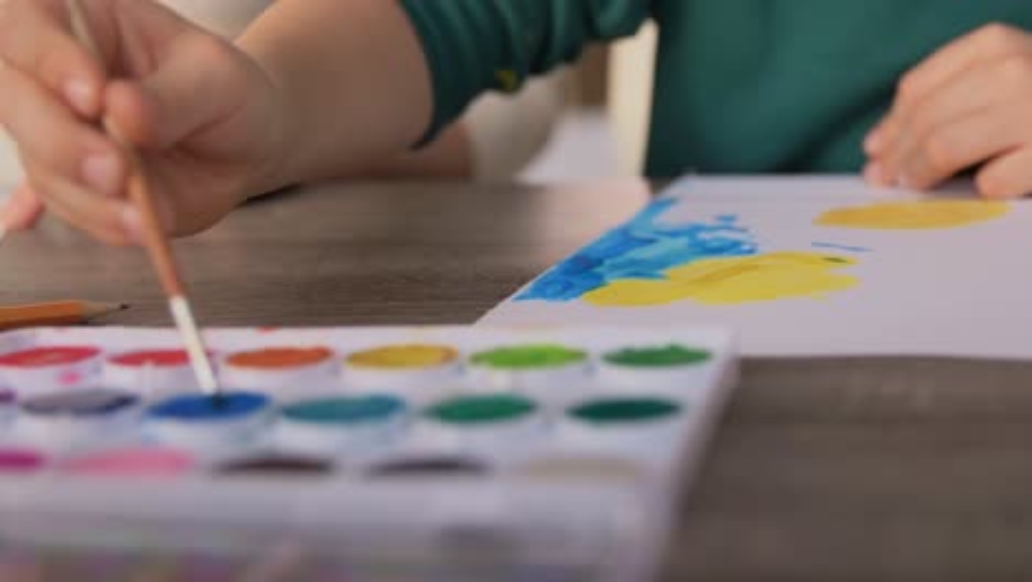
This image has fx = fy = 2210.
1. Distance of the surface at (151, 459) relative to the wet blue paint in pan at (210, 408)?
2.8 cm
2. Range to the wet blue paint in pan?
47.2 cm
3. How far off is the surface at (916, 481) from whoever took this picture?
44.2 cm
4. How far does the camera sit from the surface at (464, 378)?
49.1 cm
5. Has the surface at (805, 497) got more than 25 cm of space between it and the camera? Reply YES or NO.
YES
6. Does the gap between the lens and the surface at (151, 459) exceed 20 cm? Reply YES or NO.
YES
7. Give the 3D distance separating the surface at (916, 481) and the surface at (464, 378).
10.6 cm
